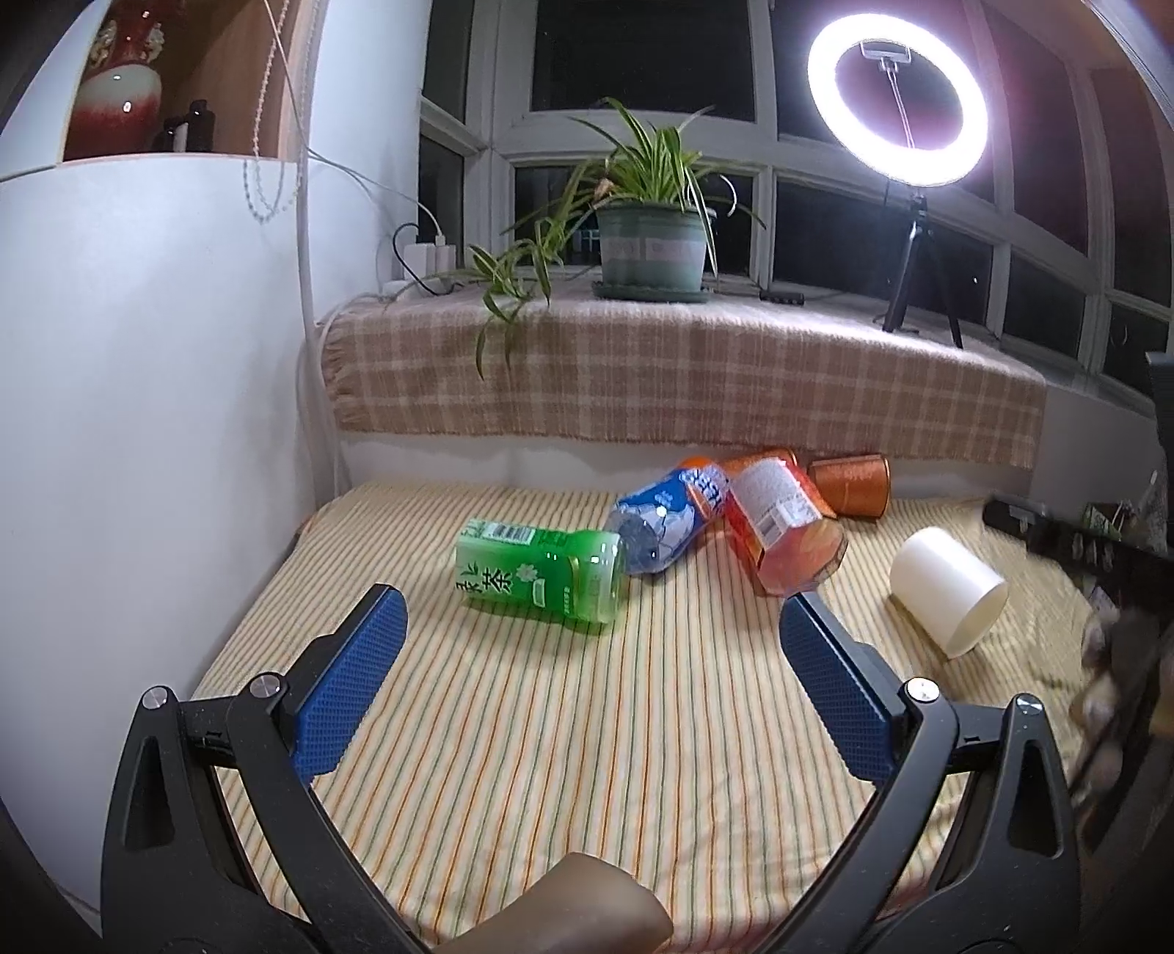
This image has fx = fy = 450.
Prompt: Camera distance of the cup at (939, 581) (inches)?
Response: Roughly 10.2 inches from the viewpoint.

Prompt: How wide is the green bottle, so I know how far to open the claw (inches)?
Response: About 2.2 inches across.

